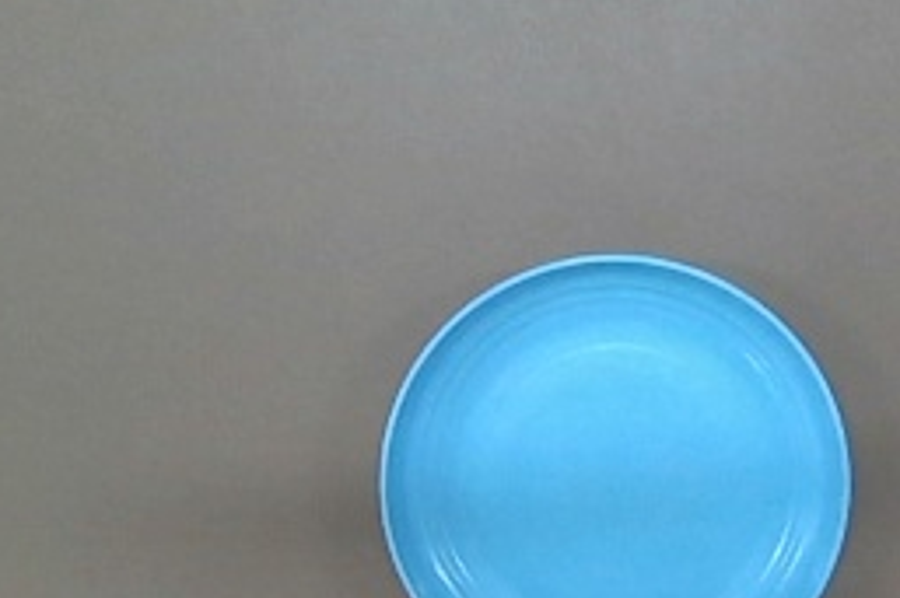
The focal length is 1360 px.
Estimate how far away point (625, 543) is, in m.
0.595
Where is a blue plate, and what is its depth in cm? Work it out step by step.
Pixel: (614, 480)
Edges: (383, 484), (849, 484)
Size in the image = 849 - 383 = 466 px
Real size ≈ 19.7 cm
Distance = focal length * real size / size in the image = 1360 * 19.7 / 466 = 57.5 cm
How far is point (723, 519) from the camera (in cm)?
59.3
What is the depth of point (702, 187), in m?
0.573
